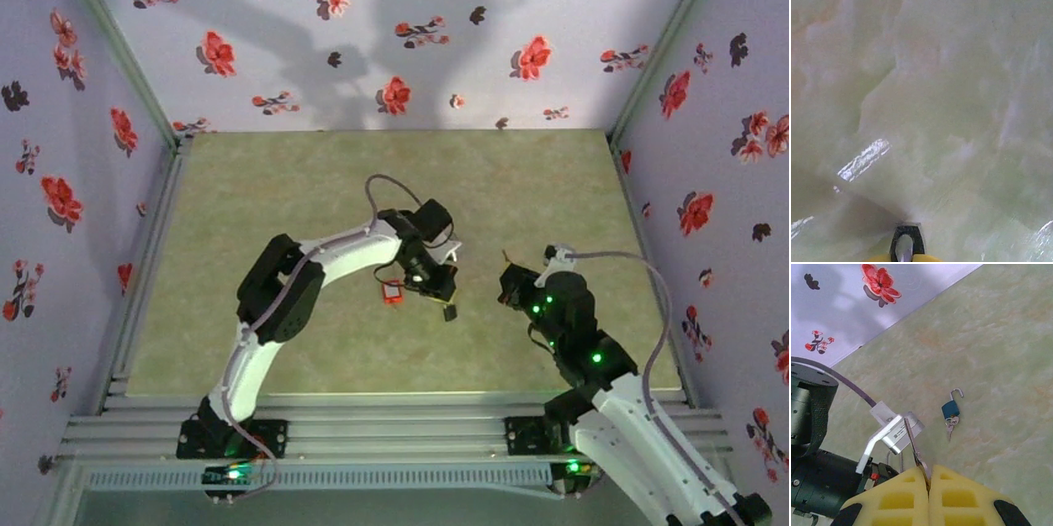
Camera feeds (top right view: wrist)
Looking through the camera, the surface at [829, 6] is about 3.7 inches away.
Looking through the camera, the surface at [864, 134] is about 4.3 inches away.
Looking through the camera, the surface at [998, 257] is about 7.1 inches away.
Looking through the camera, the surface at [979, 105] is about 5.6 inches away.
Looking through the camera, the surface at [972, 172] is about 5.9 inches away.
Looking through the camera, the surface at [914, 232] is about 4.4 inches away.
